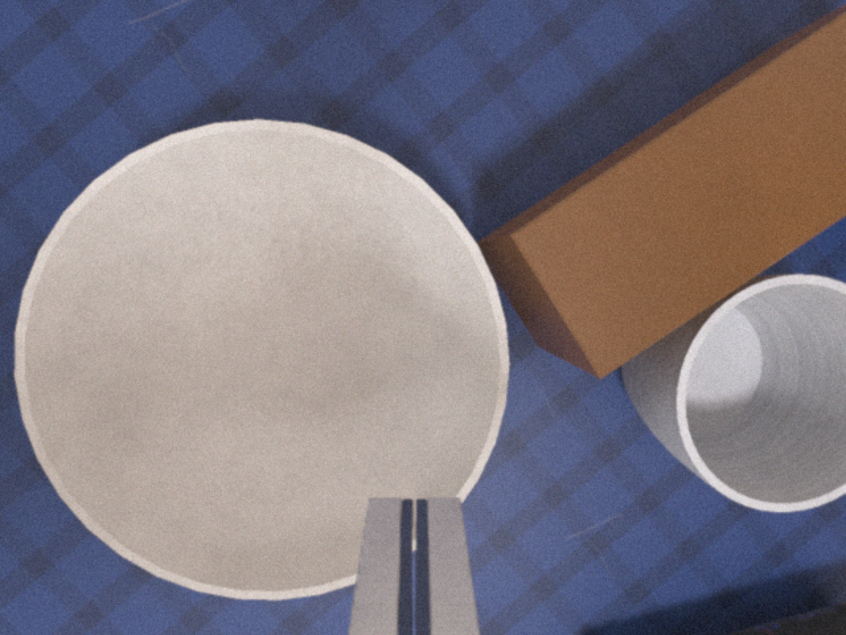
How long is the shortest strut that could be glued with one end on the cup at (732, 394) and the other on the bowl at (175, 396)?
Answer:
53 mm.
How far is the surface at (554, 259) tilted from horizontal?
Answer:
0 deg.
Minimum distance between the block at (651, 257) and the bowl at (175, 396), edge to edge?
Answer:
7 mm.
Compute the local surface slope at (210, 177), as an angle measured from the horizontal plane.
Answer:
62 deg.
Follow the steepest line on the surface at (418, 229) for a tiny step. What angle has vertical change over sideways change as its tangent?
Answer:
62 deg.
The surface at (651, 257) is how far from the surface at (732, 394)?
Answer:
108 mm.
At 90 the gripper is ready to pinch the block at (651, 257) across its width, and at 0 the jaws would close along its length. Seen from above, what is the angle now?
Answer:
34 deg.
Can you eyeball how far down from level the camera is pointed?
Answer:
83 deg.
